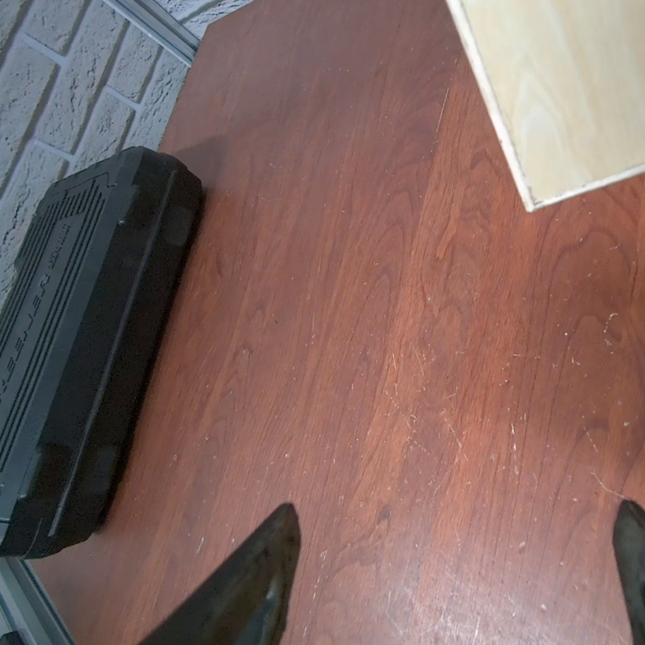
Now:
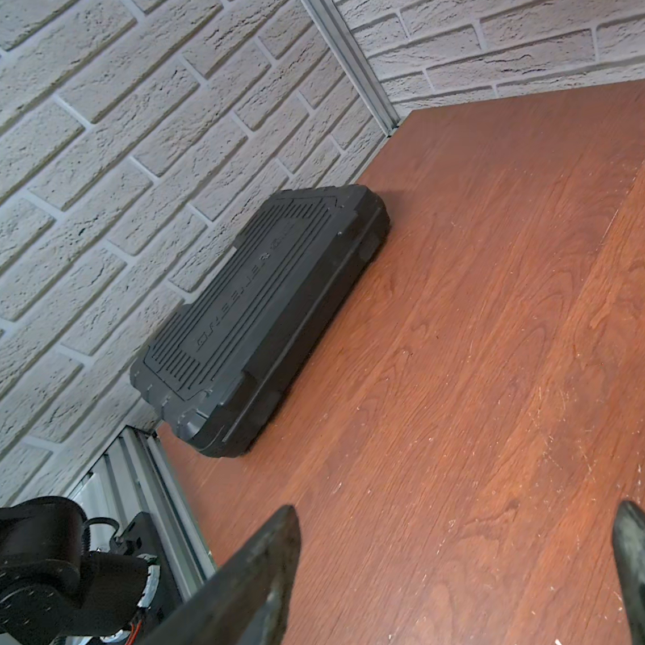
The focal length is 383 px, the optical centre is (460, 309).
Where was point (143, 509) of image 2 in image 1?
[11, 627]
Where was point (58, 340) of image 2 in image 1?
out of view
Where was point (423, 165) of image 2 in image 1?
[227, 96]
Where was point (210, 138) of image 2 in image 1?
out of view
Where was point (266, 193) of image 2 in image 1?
[40, 191]
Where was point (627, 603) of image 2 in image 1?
on the gripper
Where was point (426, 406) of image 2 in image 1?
[276, 415]
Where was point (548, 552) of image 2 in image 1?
[429, 563]
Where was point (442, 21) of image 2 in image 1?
out of view
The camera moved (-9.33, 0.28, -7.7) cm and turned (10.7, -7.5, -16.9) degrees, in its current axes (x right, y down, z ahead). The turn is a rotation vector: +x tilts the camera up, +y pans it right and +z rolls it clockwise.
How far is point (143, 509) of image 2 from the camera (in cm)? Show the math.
In image 1: (11, 627)
Lens distortion: small, but non-square pixels can throw off triangulation
Depth ~ 48.3 cm
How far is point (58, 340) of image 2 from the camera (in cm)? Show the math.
In image 1: out of view, so can't triangulate
Depth ~ 55.8 cm
